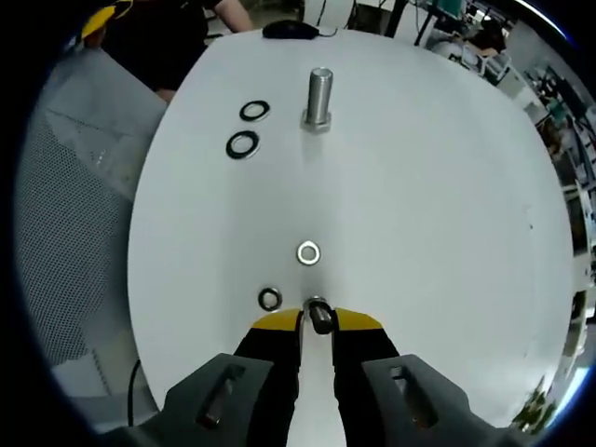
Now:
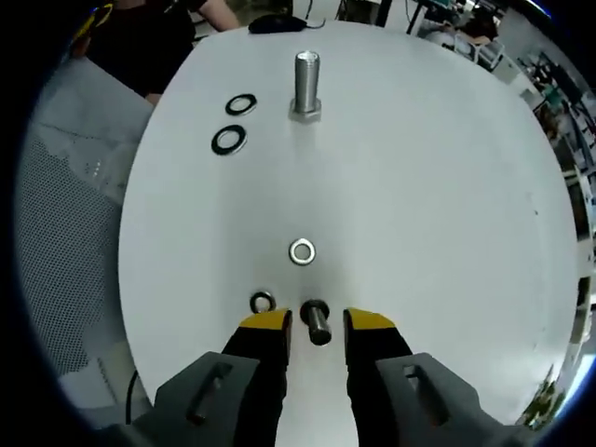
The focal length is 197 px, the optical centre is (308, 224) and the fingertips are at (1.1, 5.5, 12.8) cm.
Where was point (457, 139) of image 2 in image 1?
[458, 152]
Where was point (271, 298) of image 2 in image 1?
[278, 294]
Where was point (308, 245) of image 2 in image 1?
[314, 247]
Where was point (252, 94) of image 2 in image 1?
[266, 101]
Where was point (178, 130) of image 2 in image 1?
[192, 131]
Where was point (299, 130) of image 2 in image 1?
[309, 140]
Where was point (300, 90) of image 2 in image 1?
[312, 103]
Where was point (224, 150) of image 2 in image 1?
[238, 154]
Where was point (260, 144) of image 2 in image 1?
[272, 151]
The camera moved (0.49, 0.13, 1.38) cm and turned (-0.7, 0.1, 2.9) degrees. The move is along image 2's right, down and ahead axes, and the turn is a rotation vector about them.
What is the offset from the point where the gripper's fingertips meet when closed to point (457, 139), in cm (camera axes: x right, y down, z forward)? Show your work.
In image 1: (458, 152)
Lens distortion: too large to triangulate
Estimated depth ~ 17.7 cm
Right of the camera ~ 18.9 cm
Down from the camera ~ -10.7 cm
From the fingertips = (right, down, depth) - fingertips = (18.9, -10.7, 17.7) - (1.1, 5.5, 12.8) = (17.8, -16.2, 4.9) cm
Between the fingers? no
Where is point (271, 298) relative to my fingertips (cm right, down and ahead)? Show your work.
In image 1: (278, 294)
Lens distortion: small
Without the rotation = (278, 294) rotated by (0.7, -0.1, -2.9) degrees = (281, 293)
Parallax in x = 281 - 271 = 10 px
Pixels from centre = 281 - 308 = -27 px
Depth = (focal length * move right - pixels from centre * move ahead) / parallax = (197 * 0.49 - (-27) * 1.38) / 10 = (96.53 - (-37.26)) / 10 = 133.79 / 10 = 13.4 cm
Right of the camera ~ -2.6 cm
Down from the camera ~ 5.4 cm
From the fingertips = (right, down, depth) - fingertips = (-2.6, 5.4, 13.4) - (1.1, 5.5, 12.8) = (-3.7, -0.1, 0.6) cm
Between the fingers? maybe
